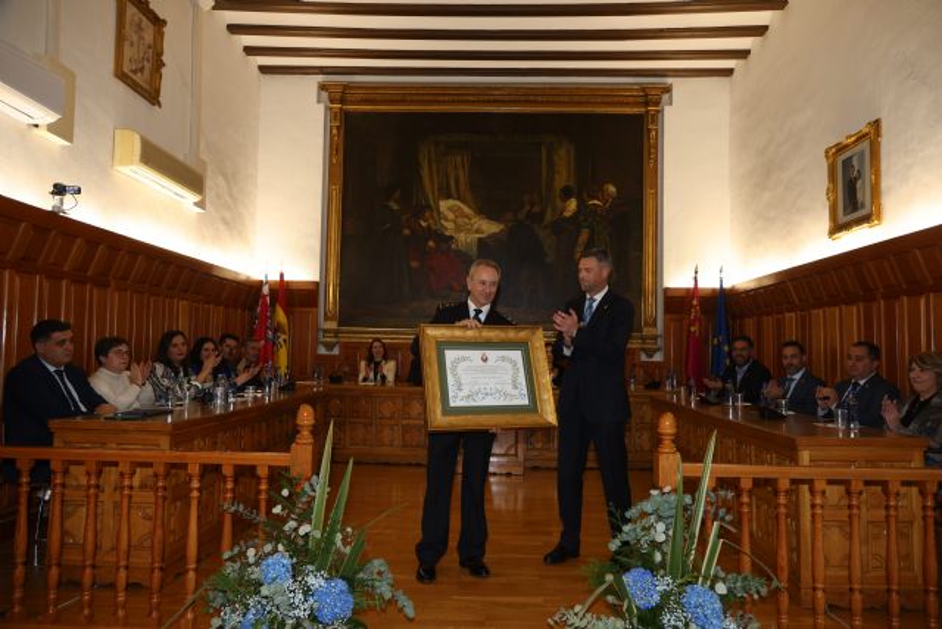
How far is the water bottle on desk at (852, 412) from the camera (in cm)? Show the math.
Edges: (848, 394), (854, 435)
True span ≈ 23.0 cm
Span in the image = √((854 − 848)² + (435 − 394)²) = 41 px
Focal length ≈ 720 px
Distance from the camera = focal length × true span / span in the image = 720 × 23.0 / 41 = 403.9 cm
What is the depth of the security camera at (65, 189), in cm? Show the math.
Edges: (50, 190), (81, 190)
True span ≈ 21.9 cm
Span in the image = 81 − 50 = 31 px
Distance from the camera = focal length × true span / span in the image = 720 × 21.9 / 31 = 508.6 cm
